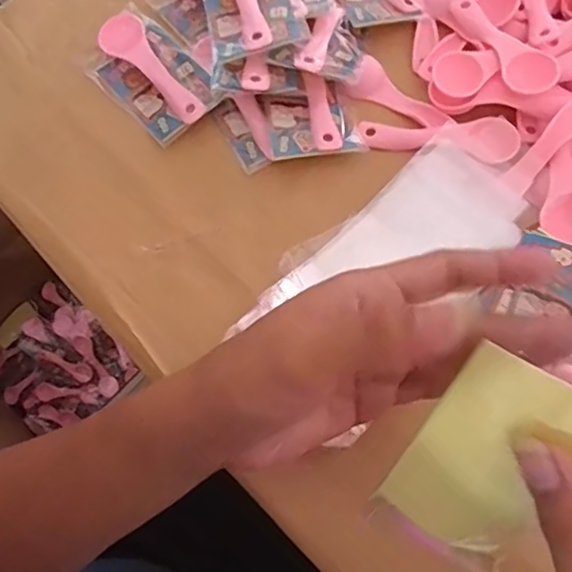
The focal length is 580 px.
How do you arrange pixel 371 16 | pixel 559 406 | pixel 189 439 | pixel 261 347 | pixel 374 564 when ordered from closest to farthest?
pixel 559 406 → pixel 261 347 → pixel 189 439 → pixel 374 564 → pixel 371 16

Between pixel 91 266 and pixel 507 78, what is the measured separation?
1.035 feet

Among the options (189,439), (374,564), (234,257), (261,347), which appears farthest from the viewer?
(234,257)

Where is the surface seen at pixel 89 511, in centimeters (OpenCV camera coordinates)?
(-10.0, 11.5, 29.4)

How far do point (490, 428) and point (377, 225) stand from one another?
0.203m

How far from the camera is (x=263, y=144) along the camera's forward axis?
41.8 centimetres

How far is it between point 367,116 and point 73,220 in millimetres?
224

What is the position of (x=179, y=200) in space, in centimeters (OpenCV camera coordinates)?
(-7.5, -6.1, 41.4)

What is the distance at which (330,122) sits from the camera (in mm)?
418

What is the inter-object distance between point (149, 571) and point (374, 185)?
0.353 meters

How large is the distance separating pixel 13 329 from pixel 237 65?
0.989 meters

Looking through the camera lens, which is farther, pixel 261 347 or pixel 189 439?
pixel 189 439

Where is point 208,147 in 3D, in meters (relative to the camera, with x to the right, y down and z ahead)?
(-0.056, -0.101, 0.425)

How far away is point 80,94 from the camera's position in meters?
0.447

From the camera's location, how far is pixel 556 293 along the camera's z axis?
1.143ft

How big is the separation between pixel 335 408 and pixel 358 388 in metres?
0.016

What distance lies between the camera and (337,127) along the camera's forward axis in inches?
16.44

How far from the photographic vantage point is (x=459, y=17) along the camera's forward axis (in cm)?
43.7

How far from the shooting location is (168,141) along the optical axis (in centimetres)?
42.3

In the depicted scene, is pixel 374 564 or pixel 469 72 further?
pixel 469 72

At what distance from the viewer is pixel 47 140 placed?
0.431 metres

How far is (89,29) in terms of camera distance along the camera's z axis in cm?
46.3

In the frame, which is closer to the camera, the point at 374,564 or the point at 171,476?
the point at 171,476
